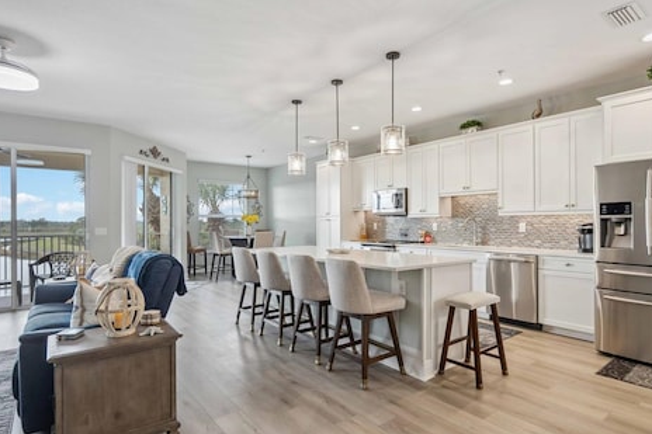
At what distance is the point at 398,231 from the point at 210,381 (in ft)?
14.0

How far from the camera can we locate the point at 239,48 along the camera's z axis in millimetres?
3235

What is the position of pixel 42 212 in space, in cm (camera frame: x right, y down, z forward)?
(-403, -6, 552)

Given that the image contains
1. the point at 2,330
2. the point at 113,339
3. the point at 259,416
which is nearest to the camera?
the point at 113,339

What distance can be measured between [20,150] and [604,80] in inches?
286

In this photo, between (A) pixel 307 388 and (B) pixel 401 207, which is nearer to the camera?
(A) pixel 307 388

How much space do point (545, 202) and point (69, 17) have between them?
4.77 metres

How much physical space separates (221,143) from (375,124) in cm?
306

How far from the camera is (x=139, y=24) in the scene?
9.31 ft

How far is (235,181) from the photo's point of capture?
10.00m

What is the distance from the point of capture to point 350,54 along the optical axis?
3314mm

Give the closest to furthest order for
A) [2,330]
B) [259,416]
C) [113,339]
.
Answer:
[113,339], [259,416], [2,330]

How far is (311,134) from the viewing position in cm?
639

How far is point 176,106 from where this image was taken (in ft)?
16.1

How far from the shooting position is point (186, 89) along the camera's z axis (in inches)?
168

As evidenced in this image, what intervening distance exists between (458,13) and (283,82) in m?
1.92

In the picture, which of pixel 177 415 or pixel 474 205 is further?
pixel 474 205

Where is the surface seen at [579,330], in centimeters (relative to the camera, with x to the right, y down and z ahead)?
(258, 116, 385)

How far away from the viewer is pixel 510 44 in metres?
3.15

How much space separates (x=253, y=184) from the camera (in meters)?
10.2

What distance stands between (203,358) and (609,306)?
366 cm

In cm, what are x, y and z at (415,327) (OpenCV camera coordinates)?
(73, 90, 309)
